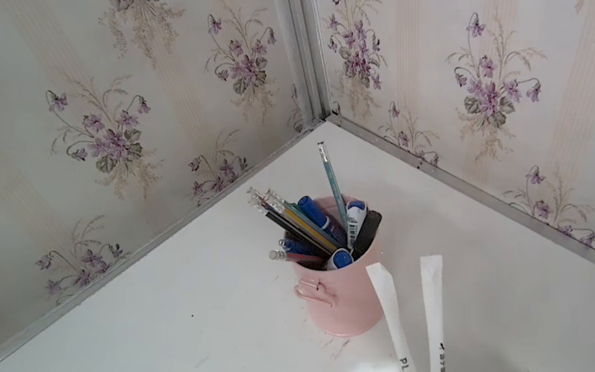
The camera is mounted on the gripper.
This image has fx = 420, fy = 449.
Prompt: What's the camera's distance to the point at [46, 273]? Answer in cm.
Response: About 62.3 cm from the camera.

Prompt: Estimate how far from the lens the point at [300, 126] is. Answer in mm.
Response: About 806 mm.

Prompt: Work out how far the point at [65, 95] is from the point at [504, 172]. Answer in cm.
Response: It's about 55.1 cm.

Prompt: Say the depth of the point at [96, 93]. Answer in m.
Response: It's roughly 0.577 m from the lens.

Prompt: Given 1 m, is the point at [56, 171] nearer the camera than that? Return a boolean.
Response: true

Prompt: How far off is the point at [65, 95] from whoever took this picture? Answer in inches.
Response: The depth is 21.9 in.

